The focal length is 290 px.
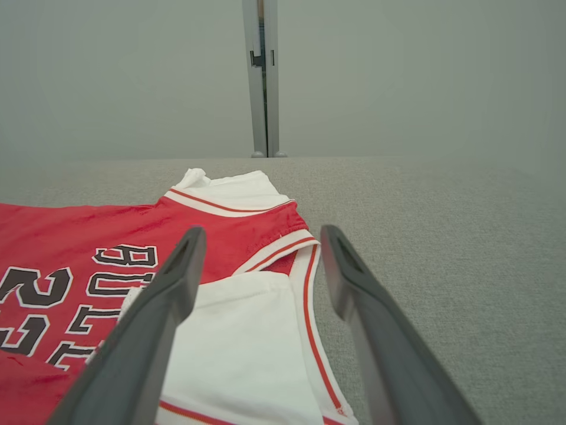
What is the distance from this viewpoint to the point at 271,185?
0.393 m

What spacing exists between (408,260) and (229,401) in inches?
7.66

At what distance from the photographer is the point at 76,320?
0.716ft

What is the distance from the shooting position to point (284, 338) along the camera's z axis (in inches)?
8.20

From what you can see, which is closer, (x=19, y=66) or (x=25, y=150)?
(x=19, y=66)

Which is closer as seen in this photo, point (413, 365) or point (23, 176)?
point (413, 365)

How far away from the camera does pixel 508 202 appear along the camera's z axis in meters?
0.376

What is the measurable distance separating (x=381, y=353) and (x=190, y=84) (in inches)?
33.10

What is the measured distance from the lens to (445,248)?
295 mm

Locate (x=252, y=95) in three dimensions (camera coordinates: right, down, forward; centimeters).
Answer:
(-8.4, -31.6, 78.0)

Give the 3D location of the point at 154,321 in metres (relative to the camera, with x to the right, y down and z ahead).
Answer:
(-0.031, 0.027, 0.068)

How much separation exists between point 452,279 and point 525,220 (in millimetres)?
153

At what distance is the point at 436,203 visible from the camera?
0.364m

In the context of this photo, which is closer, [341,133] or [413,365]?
[413,365]

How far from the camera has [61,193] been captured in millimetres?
391

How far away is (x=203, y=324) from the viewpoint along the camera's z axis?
0.212 meters

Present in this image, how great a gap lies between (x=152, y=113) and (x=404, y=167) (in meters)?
0.698

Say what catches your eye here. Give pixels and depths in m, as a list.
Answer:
- garment [23,236]: 0.292 m
